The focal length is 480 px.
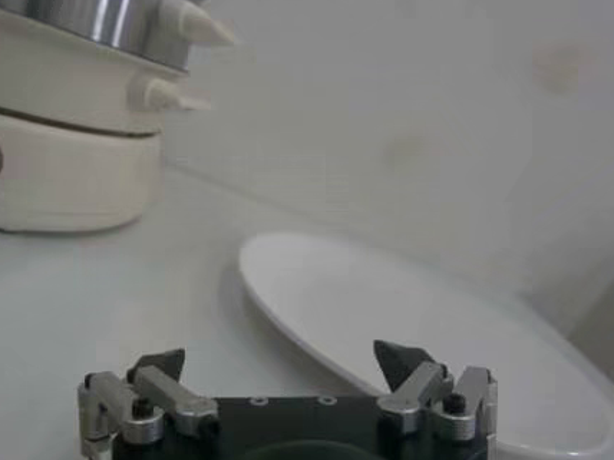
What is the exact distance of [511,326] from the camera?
1.663 ft

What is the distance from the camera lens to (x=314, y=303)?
40.9cm

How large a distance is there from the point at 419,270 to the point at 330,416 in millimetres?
568

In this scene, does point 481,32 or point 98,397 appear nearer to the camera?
point 98,397

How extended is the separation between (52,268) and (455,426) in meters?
0.282

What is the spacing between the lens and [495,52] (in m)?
0.687

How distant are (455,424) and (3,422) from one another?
0.592 feet

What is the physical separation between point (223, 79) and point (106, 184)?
384 mm

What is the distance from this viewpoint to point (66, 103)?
31.8 centimetres

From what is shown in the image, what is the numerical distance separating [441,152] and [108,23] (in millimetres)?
525

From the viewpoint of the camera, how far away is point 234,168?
0.734 m

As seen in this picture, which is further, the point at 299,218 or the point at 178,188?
the point at 299,218

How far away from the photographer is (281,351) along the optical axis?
1.085ft

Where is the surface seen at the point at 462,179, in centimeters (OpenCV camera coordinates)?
(22.8, -7.4, 72.9)

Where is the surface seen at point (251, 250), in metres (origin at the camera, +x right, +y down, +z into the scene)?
(-0.049, 0.018, 0.417)

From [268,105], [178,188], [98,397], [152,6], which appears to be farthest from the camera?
[268,105]

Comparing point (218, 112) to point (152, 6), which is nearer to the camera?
point (152, 6)

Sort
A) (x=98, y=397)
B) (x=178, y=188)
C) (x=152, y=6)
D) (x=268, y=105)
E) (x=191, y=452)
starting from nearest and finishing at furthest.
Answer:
(x=191, y=452), (x=98, y=397), (x=152, y=6), (x=178, y=188), (x=268, y=105)

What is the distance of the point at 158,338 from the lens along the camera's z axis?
288 mm

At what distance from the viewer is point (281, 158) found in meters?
0.729

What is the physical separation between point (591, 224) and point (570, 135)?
13.7 cm

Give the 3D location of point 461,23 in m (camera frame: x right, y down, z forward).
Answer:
(0.209, -0.283, 0.680)

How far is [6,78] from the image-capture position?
28.9cm
